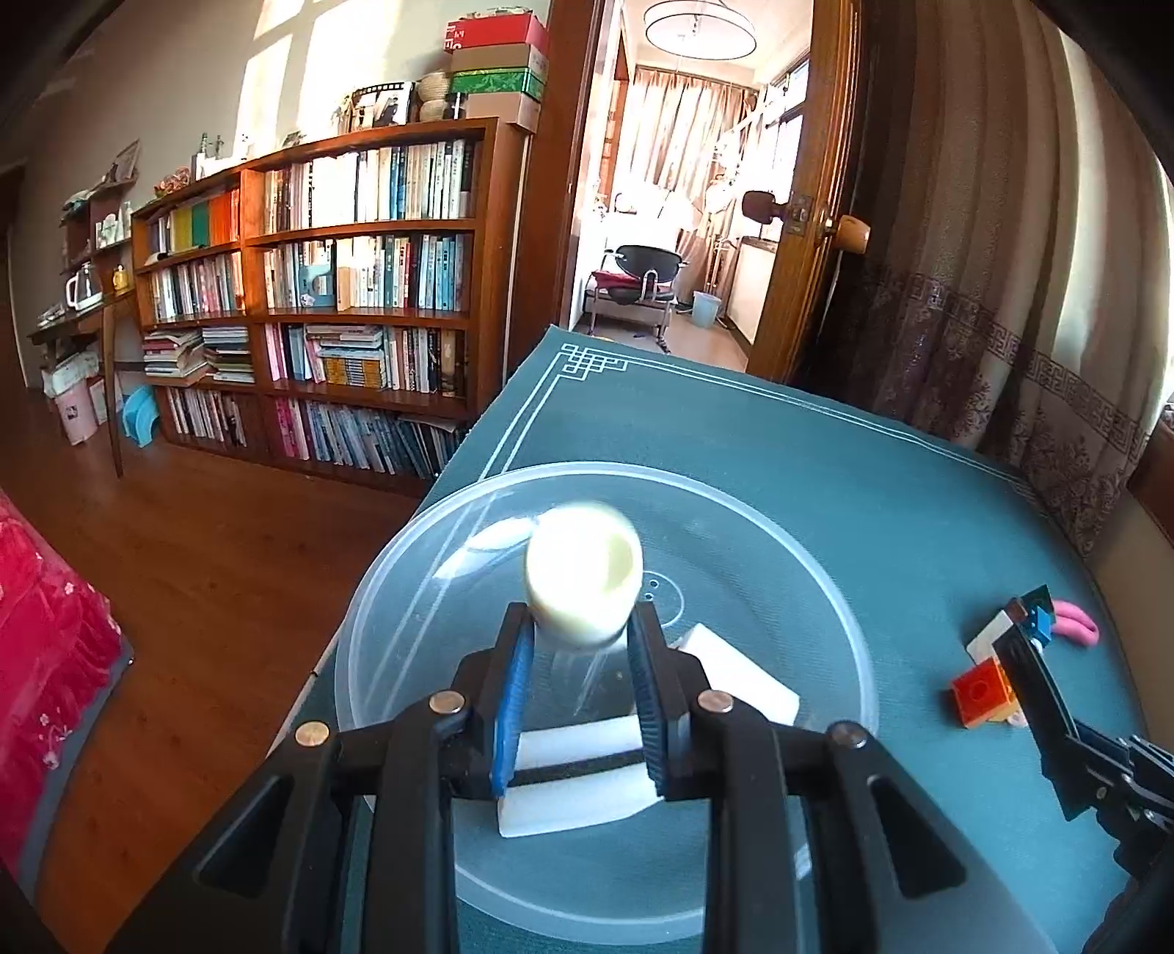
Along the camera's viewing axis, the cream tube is 11 centimetres out.
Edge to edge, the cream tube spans 3 centimetres.
